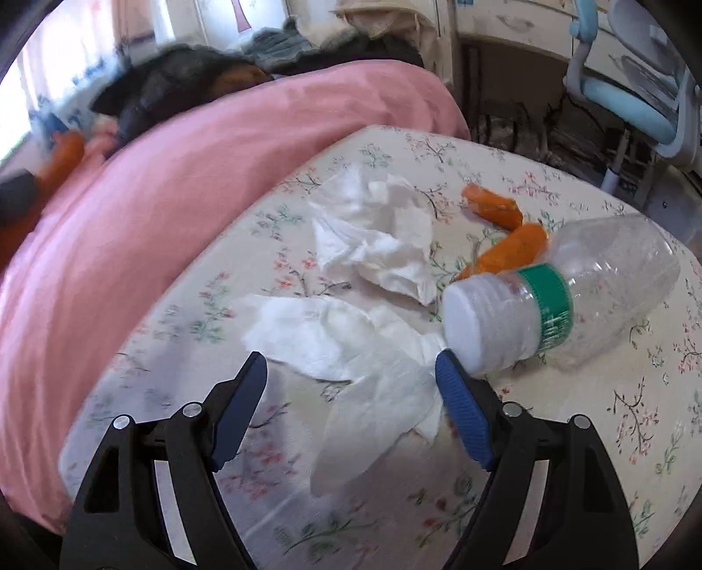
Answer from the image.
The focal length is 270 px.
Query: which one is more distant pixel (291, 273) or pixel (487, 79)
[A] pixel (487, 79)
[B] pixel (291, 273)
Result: [A] pixel (487, 79)
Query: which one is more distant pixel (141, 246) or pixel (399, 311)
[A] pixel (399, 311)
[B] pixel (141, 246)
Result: [B] pixel (141, 246)
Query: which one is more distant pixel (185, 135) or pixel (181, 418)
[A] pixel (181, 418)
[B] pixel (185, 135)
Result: [B] pixel (185, 135)
